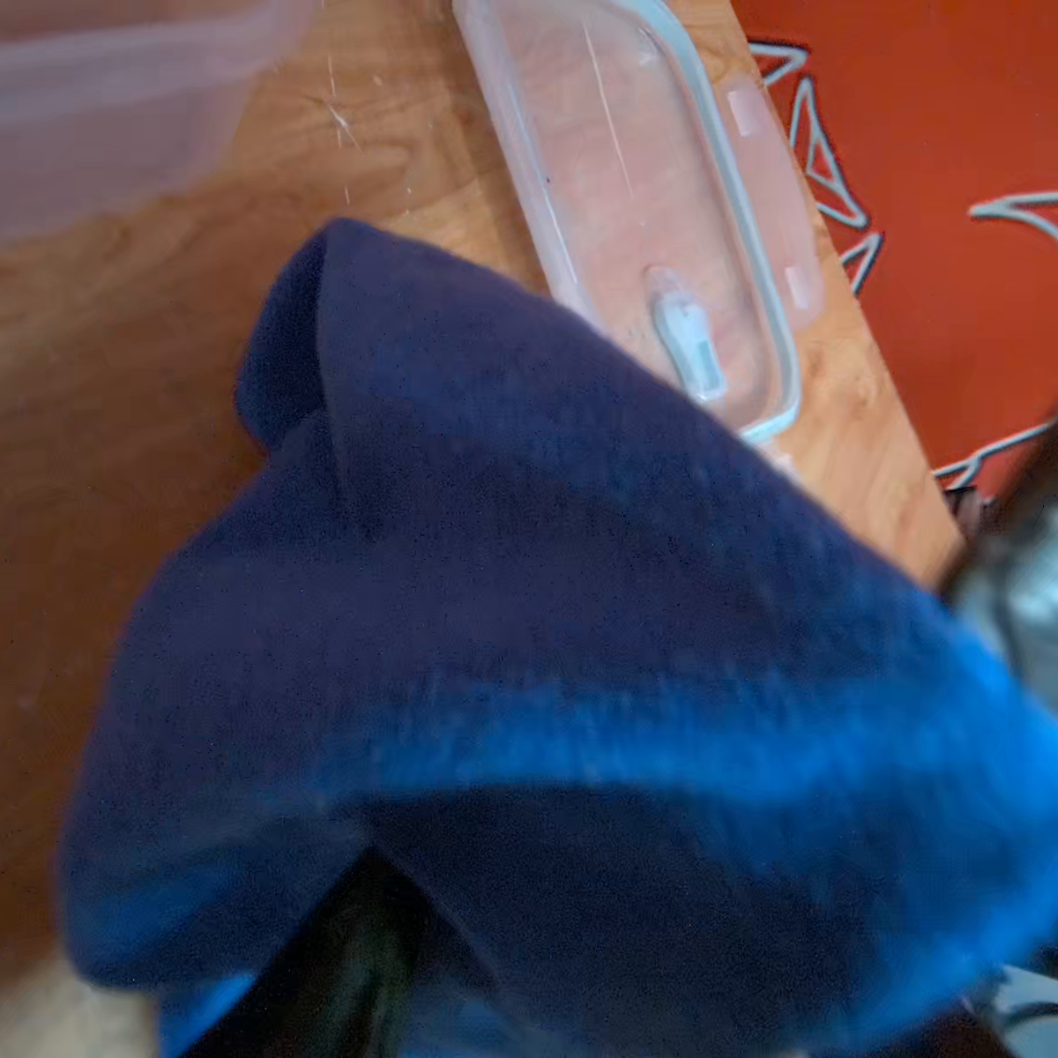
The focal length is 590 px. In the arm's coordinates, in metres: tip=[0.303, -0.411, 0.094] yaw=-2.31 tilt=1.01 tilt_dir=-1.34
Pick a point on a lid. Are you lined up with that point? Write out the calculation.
Lid: pixel (591, 71)
Where the gripper would land if lowered straight down: (395, 801)
Offset right in the picture ≈ 0.055 m
Offset up in the picture ≈ 0.263 m
Picture right, in the arm's axes = (cos(yaw), sin(yaw)) = (cos(-2.31), sin(-2.31)) = (-0.674, -0.739)
Picture up, in the arm's axes = (-sin(yaw), cos(yaw)) = (0.739, -0.674)
Move = offset right · picture right + offset up · picture up = 0.055 · (-0.674, -0.739) + 0.263 · (0.739, -0.674) = (0.157, -0.218) m
Target = tip + move = (0.303, -0.411) + (0.157, -0.218) = (0.460, -0.629) m
Length of the move = √(0.157² + (-0.218)²) = 0.269 m
Lined up (within 0.02 m)? 0.269 ≥ 0.02, so no
